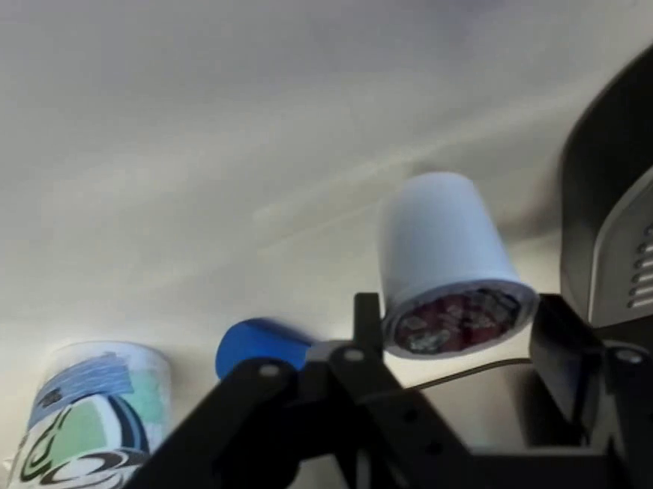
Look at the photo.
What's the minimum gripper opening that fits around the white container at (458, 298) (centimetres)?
3.8 cm
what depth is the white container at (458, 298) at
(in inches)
6.3 in
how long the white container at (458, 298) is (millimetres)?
59 mm
